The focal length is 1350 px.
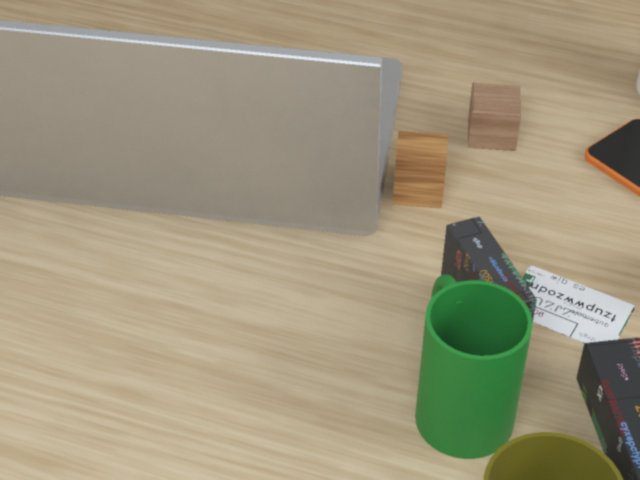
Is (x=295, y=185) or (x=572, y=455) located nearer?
(x=572, y=455)

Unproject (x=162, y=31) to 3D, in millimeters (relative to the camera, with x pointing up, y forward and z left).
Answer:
(194, 1260, 147)

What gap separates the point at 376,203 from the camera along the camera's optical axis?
1.02 meters

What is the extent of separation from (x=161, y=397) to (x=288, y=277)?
0.483ft

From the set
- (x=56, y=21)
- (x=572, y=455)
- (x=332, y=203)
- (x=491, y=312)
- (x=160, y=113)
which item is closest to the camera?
(x=572, y=455)

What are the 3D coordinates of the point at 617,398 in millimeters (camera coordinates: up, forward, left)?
(-106, 901, -198)

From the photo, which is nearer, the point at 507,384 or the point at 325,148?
the point at 507,384

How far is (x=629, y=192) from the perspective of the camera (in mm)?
1109

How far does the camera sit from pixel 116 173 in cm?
104.0

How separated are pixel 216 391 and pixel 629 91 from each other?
19.43 inches

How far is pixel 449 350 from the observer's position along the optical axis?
84.6 cm

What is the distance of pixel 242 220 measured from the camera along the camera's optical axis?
1.07 m

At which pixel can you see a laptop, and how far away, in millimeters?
[195,126], 973 millimeters

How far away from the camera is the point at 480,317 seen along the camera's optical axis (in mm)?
910

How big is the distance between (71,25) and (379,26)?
28.9cm

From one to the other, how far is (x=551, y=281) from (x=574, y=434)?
146mm

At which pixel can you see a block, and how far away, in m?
(420, 169), 1.064 m

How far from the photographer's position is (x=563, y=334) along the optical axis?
0.99m

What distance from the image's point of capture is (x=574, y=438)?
0.83 metres
